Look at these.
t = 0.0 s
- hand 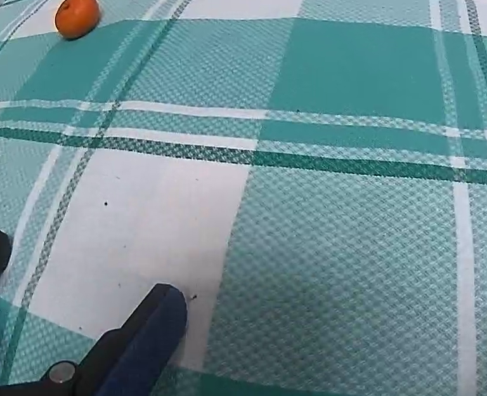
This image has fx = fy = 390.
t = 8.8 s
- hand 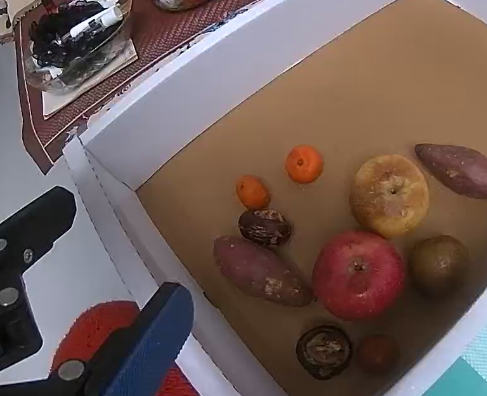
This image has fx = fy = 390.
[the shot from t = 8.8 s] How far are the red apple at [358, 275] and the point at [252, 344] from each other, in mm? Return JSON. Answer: {"answer_mm": 112}
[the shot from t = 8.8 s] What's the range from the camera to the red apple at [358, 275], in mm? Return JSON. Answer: {"answer_mm": 259}
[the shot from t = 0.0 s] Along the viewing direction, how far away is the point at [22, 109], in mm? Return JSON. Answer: {"answer_mm": 202}
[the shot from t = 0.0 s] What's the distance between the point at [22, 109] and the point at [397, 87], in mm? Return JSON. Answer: {"answer_mm": 207}
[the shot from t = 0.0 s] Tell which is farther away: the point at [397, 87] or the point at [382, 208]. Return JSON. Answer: {"answer": "point at [397, 87]"}
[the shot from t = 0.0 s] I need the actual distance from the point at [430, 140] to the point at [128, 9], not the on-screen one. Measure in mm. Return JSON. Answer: {"answer_mm": 216}
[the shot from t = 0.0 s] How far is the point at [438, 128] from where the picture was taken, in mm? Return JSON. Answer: {"answer_mm": 138}
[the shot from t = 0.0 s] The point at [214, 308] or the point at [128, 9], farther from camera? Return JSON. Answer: {"answer": "point at [128, 9]"}
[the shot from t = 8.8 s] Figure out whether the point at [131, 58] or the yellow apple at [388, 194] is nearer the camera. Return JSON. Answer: {"answer": "yellow apple at [388, 194]"}
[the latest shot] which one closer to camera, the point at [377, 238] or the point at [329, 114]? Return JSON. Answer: {"answer": "point at [377, 238]"}
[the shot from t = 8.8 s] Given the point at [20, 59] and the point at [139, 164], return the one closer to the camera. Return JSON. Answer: {"answer": "point at [139, 164]"}
